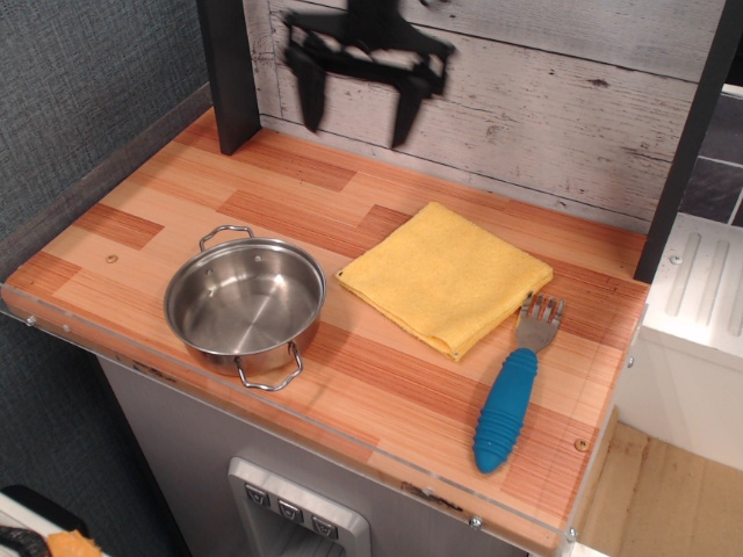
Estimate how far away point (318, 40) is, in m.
0.420
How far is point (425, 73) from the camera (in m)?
0.414
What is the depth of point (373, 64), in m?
0.422
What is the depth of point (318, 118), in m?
0.453
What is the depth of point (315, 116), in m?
0.440
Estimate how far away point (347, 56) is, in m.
0.425
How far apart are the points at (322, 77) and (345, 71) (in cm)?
1.6
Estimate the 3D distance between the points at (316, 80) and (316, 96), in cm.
1.1
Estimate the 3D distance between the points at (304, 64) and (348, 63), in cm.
2.6
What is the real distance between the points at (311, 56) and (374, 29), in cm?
4.1
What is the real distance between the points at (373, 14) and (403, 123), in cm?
6.8
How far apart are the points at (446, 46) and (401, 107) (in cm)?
4.3
